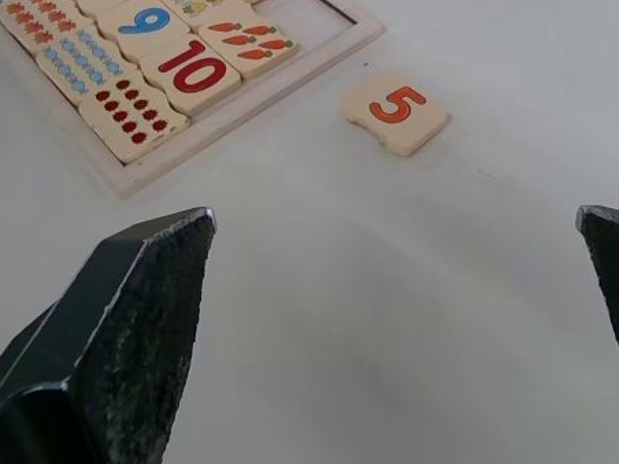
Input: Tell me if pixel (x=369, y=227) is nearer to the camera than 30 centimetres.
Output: yes
